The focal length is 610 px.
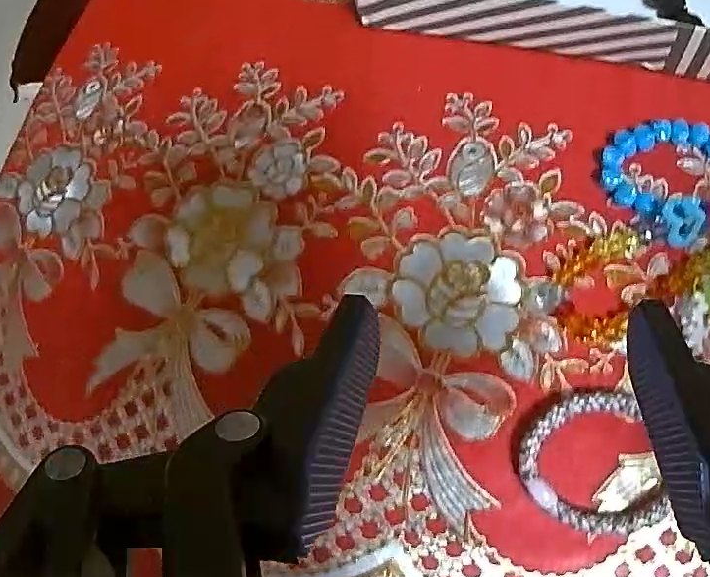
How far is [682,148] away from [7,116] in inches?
63.35

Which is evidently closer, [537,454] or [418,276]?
[537,454]

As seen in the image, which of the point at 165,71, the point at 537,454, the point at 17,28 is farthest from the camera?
the point at 17,28

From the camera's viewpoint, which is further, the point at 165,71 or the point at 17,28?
the point at 17,28

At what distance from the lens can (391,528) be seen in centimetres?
20.9

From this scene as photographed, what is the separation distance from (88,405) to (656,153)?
268mm

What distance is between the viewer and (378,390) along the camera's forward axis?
0.738 ft

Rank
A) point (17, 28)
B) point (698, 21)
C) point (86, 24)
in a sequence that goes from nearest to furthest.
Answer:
point (698, 21) → point (86, 24) → point (17, 28)

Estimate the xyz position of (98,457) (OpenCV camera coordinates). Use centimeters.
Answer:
(-11.1, 7.5, 23.7)

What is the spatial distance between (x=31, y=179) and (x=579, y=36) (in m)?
0.282

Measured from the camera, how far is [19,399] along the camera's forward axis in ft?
0.824

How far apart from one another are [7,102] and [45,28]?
75.8 cm

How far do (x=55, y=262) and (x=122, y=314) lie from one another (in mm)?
50

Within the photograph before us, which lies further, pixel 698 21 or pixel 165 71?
pixel 165 71

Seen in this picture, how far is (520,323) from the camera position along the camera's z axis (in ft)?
0.727

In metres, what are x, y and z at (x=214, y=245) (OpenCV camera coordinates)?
(-0.060, -0.017, 0.255)

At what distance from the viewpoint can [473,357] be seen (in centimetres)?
22.2

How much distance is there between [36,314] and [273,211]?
0.129 metres

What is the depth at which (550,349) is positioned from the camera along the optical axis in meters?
0.216

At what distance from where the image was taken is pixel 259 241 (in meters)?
0.251

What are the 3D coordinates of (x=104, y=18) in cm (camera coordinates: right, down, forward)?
(-15.7, -14.8, 31.4)

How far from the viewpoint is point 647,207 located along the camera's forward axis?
21.7 cm

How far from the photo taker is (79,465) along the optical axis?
0.083 meters
